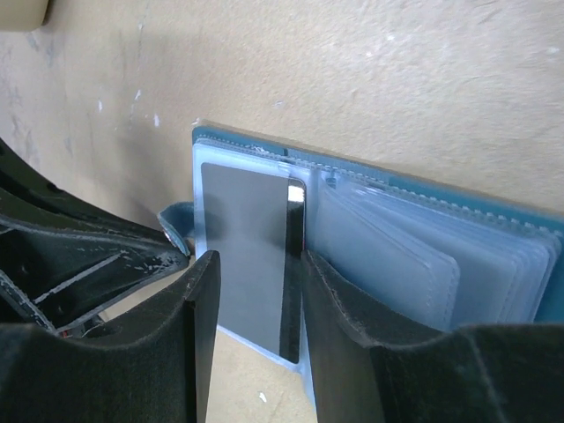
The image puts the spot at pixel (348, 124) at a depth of 12.9 centimeters.
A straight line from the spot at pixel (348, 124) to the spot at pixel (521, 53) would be 5.1 centimeters long.
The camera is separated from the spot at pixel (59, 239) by 17.8 centimeters.
